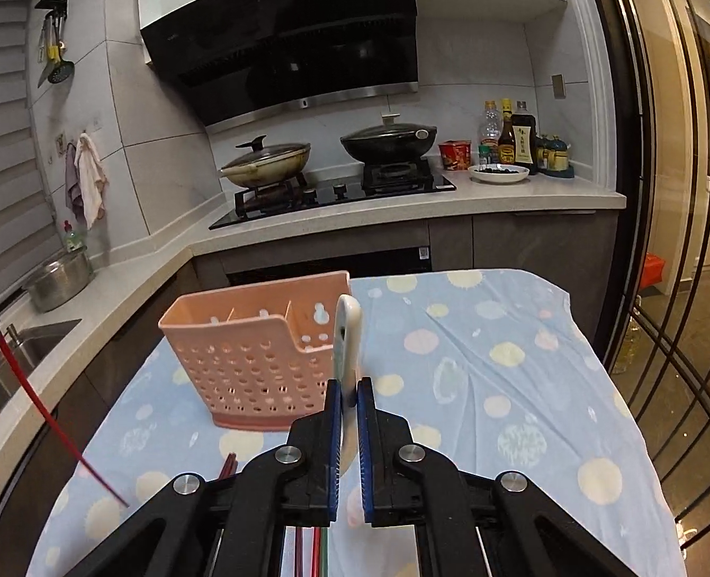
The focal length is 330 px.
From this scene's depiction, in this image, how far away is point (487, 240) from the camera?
33.30 inches

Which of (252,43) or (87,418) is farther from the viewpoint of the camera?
(252,43)

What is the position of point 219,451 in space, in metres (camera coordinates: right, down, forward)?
(-0.148, 0.177, 0.306)

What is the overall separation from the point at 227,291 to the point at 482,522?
313 millimetres

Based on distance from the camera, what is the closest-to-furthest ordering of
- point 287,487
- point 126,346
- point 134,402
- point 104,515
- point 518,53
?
point 287,487 < point 104,515 < point 134,402 < point 126,346 < point 518,53

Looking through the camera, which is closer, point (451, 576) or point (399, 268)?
point (451, 576)

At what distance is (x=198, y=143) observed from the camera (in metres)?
1.187

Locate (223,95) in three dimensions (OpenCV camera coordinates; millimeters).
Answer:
(-516, -779, 1071)

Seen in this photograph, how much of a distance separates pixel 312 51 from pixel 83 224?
1013mm

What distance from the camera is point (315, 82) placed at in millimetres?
1080

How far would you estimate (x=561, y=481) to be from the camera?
21.4 centimetres

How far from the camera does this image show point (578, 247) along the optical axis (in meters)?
0.830

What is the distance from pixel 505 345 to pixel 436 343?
9.4 centimetres

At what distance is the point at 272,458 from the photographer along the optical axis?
0.072 m

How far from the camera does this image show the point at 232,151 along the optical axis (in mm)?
1304

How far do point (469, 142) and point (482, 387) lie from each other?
1090 mm

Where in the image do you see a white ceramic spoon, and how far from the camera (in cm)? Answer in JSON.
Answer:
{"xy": [348, 334], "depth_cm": 10.4}

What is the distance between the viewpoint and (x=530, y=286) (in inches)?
19.86
